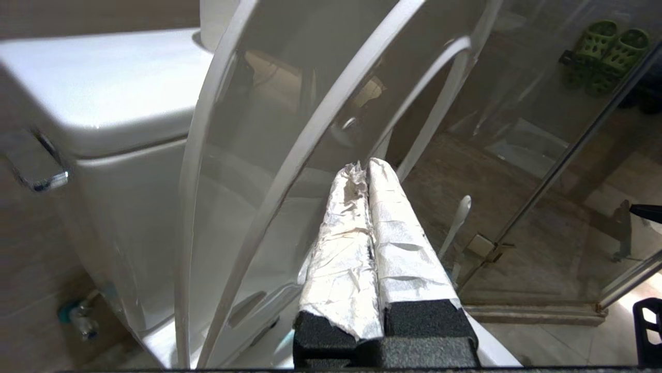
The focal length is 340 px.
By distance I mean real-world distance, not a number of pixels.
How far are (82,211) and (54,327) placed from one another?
48.4 cm

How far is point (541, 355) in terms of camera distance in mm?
1015

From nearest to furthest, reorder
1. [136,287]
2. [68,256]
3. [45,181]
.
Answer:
[45,181] < [136,287] < [68,256]

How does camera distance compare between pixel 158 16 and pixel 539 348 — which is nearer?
pixel 158 16

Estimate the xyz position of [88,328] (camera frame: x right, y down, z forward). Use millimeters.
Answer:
(-480, 266, 649)

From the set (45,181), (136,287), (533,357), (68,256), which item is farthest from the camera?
(533,357)

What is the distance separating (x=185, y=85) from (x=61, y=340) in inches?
25.45

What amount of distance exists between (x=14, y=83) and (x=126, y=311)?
270mm

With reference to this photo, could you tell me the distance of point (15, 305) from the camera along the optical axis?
541mm

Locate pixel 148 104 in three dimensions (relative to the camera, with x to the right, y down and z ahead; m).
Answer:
(-0.156, -0.075, 0.281)

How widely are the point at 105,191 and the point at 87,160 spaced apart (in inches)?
1.22

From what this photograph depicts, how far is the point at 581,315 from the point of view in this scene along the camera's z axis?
1.112 meters

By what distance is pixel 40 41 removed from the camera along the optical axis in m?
0.321

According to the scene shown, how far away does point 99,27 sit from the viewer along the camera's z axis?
16.78 inches

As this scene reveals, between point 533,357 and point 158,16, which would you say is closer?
point 158,16

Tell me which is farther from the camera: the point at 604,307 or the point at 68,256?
the point at 604,307

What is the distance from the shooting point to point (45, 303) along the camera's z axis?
579 mm

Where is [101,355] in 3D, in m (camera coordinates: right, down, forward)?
(-0.535, 0.375, 0.762)

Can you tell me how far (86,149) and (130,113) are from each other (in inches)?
1.68

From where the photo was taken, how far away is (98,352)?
747 mm

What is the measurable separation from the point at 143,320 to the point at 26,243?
0.251m

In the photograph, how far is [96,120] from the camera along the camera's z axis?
251 mm

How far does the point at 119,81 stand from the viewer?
0.972 ft
